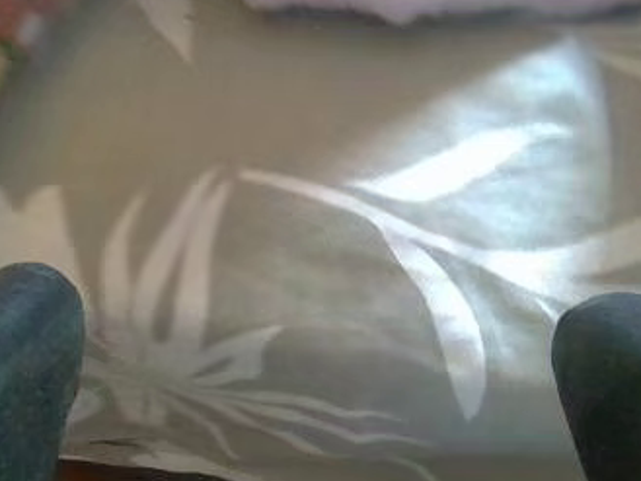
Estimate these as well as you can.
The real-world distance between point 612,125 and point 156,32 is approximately 5.5 inches.
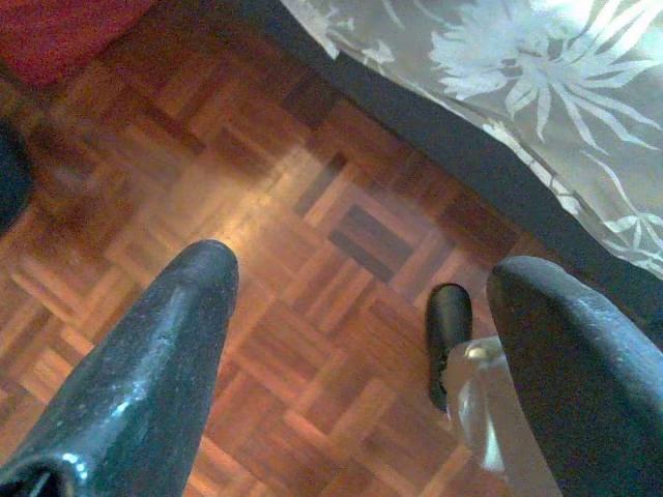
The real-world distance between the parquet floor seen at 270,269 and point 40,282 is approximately 14.5 inches.
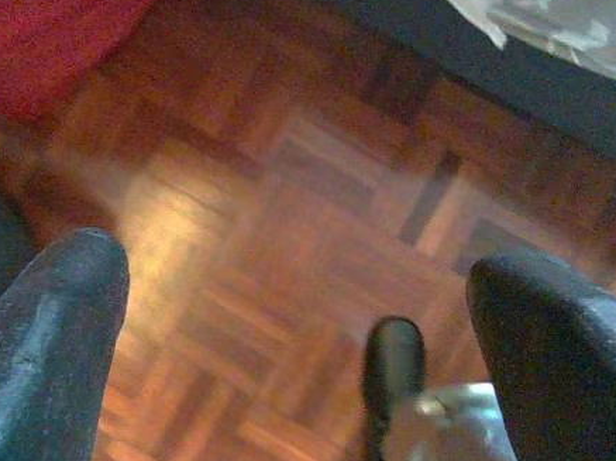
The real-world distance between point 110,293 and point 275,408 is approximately 24.5 inches.
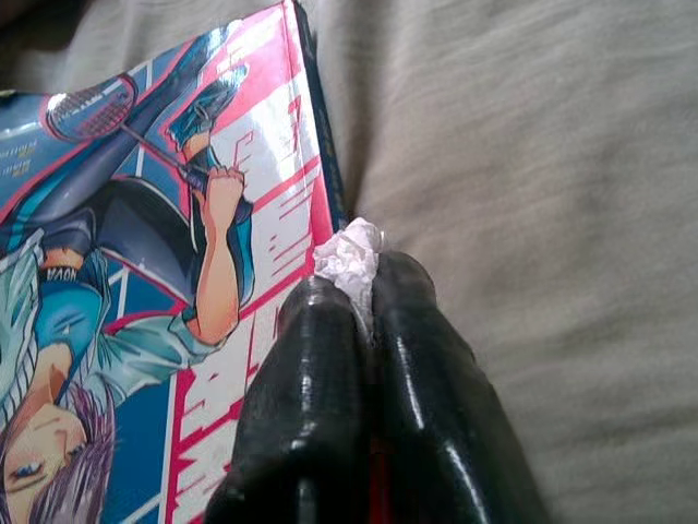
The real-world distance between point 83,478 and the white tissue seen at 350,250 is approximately 3.6 inches.
